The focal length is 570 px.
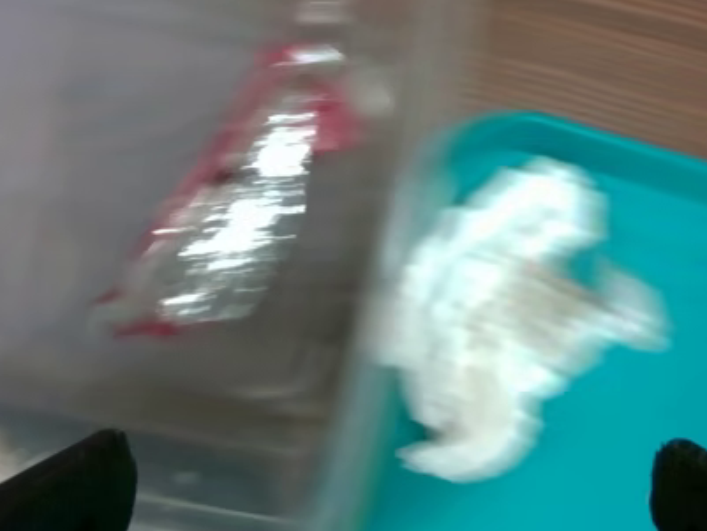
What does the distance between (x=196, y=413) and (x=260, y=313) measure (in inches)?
2.02

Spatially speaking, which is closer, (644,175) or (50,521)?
(50,521)

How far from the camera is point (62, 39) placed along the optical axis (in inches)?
10.19

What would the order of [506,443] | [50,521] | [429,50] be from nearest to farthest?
[50,521] < [506,443] < [429,50]

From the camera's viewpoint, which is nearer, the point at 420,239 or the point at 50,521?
the point at 50,521

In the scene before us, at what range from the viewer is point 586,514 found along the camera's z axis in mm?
246

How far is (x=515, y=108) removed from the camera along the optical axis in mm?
254

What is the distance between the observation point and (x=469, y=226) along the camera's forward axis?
22.5 centimetres

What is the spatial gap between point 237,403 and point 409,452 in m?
0.077

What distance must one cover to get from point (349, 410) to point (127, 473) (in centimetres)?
15.7

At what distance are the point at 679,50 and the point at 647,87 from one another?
2.3cm

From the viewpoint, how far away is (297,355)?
0.825 feet

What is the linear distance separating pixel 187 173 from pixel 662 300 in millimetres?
217

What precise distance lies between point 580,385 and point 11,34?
29.5 cm

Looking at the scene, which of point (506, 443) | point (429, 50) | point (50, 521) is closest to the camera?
point (50, 521)

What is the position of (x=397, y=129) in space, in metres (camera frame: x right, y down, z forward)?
(0.020, -0.060, 0.252)

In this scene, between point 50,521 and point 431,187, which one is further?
point 431,187

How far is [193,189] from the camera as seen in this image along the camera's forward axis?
10.05 inches

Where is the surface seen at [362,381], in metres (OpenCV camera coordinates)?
(0.004, 0.050, 0.247)

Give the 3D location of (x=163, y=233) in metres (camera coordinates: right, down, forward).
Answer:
(-0.082, -0.014, 0.256)

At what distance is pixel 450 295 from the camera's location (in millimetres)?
223

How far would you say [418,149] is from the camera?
25.1 centimetres

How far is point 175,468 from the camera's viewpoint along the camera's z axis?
0.833ft
